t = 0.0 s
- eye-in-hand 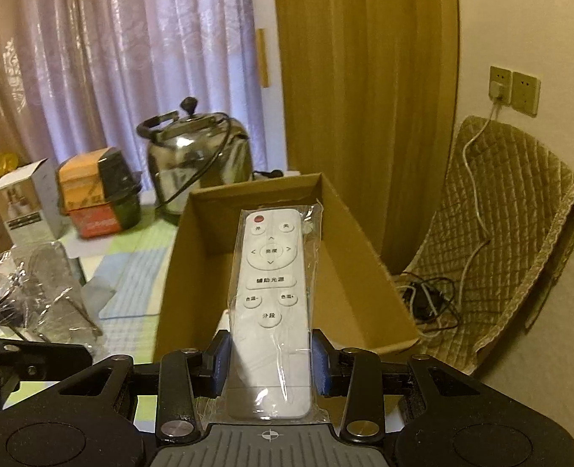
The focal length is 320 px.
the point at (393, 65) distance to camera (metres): 0.703
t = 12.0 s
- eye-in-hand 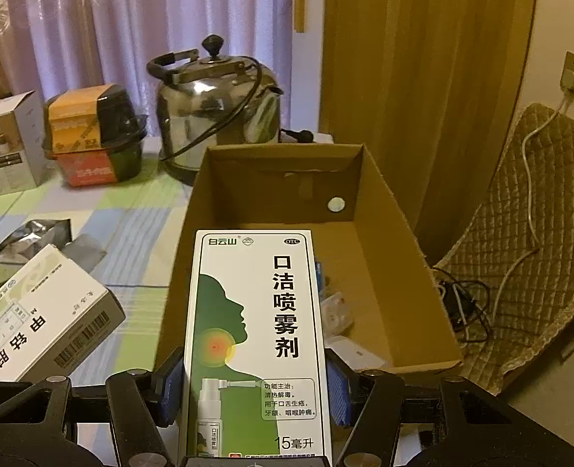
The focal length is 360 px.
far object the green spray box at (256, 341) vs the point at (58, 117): point at (58, 117)
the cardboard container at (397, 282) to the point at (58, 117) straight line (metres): 0.586
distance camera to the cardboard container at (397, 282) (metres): 0.362
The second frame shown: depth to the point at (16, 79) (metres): 1.310
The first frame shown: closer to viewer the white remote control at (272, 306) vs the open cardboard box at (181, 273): white remote control
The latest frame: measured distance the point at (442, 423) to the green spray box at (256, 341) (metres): 0.072
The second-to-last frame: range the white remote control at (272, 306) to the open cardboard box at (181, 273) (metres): 0.242
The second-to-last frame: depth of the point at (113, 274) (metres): 0.512
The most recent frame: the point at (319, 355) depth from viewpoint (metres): 0.122
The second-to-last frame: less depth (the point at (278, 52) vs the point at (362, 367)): point at (362, 367)
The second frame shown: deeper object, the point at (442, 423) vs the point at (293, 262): point at (293, 262)
